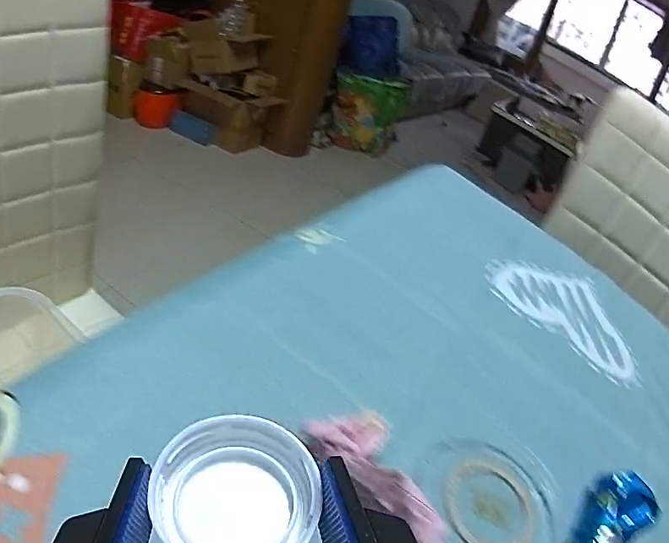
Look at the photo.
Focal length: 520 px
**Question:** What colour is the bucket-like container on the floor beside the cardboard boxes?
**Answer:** Orange-red

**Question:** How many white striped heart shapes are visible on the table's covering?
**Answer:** There is one white striped heart shape.

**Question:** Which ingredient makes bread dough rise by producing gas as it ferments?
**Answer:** Yeast

**Question:** Depth estimate for the blue foil wrapper near column 607, row 527, please. [cm]
**Answer:** The blue foil wrapper near column 607, row 527 is at a depth of 21.9 centimeters.

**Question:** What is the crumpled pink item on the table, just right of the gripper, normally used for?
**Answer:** Wiping and cleaning

